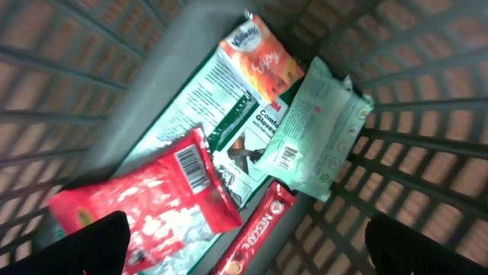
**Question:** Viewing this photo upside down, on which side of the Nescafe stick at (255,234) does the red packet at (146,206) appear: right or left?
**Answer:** right

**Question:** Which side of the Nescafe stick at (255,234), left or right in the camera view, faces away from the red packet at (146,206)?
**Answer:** right

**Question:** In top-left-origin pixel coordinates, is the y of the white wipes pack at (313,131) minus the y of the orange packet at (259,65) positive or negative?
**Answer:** positive

